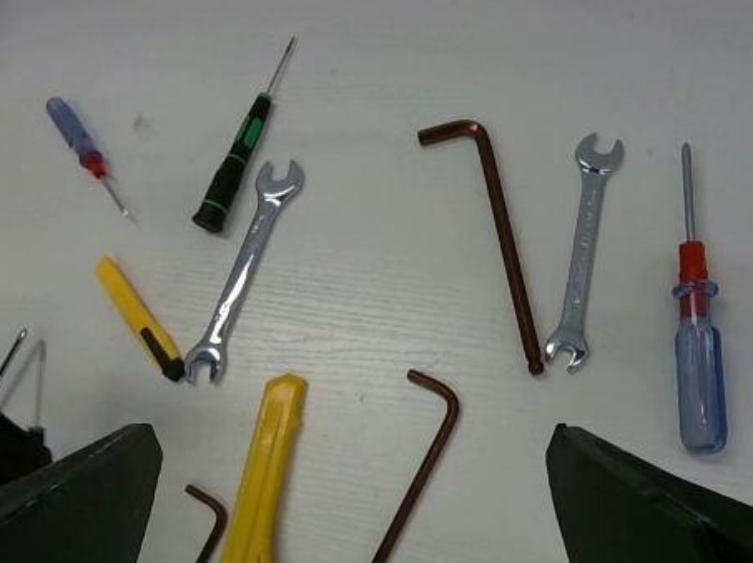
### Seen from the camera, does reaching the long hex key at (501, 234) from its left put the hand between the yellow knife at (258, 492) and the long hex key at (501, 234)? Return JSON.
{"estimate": "yes"}

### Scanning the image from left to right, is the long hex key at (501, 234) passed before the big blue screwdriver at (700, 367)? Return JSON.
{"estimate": "yes"}

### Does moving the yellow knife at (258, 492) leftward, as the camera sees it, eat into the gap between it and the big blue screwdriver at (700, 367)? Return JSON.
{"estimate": "no"}

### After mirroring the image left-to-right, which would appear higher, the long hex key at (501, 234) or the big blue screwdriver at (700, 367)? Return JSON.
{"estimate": "the long hex key"}

